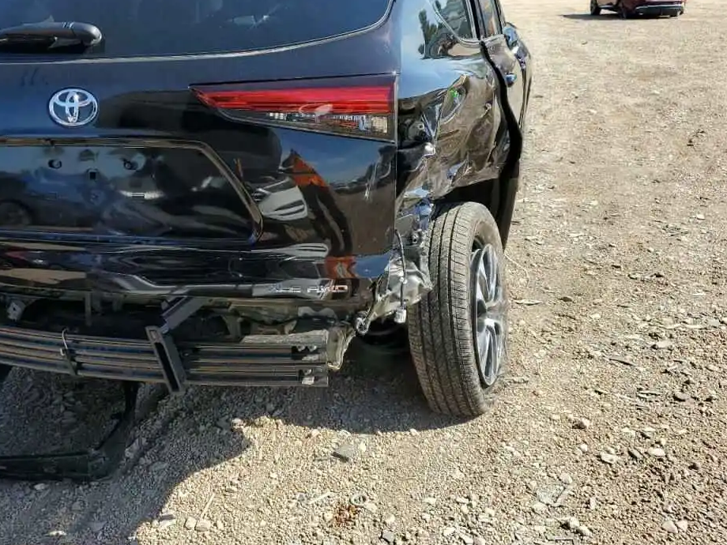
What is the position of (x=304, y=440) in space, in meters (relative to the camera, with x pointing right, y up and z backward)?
(-0.24, -0.69, -3.24)

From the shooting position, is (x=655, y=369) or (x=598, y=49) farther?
(x=598, y=49)

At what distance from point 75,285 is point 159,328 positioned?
1.06 ft

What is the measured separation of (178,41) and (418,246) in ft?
3.33

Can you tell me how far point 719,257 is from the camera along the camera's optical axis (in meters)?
5.01

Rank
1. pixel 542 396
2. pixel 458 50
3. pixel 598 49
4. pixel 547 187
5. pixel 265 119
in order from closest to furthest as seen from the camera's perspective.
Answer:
pixel 265 119
pixel 458 50
pixel 542 396
pixel 547 187
pixel 598 49

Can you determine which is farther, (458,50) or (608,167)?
(608,167)

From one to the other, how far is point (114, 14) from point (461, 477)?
203cm

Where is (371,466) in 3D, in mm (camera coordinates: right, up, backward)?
(30, -747, -3063)

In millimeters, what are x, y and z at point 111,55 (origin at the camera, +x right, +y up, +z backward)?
(-758, 653, -2317)

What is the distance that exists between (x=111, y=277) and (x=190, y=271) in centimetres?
25

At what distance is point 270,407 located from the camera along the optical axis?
3.46m

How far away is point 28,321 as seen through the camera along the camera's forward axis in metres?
2.55

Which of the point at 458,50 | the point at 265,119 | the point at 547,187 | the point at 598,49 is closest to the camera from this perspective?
the point at 265,119

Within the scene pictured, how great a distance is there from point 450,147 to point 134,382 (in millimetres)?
1438

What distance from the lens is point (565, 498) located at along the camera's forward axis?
113 inches

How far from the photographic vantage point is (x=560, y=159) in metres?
7.68

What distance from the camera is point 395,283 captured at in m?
2.53

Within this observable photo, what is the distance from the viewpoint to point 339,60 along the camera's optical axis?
7.30 ft

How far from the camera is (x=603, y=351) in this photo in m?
3.91

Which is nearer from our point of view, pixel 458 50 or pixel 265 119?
pixel 265 119

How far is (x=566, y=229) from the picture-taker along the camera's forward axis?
568 centimetres

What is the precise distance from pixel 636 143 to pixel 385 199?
648 cm
